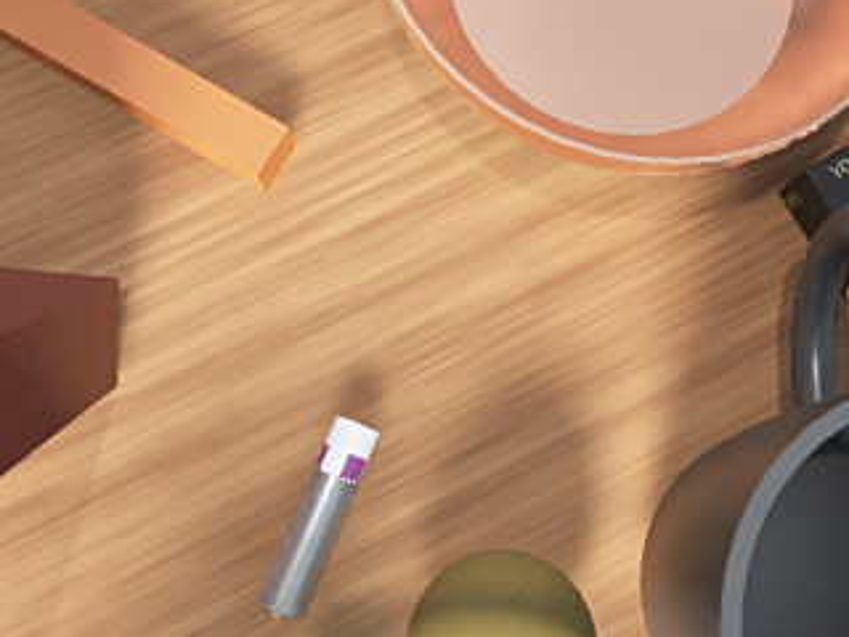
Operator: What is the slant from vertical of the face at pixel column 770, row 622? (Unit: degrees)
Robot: 90
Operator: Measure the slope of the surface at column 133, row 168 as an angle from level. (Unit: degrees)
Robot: 0
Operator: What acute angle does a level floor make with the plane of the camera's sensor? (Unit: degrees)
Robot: 10
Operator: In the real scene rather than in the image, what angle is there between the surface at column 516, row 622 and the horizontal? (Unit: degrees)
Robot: 24
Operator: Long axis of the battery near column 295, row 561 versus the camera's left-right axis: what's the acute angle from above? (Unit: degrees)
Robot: 67
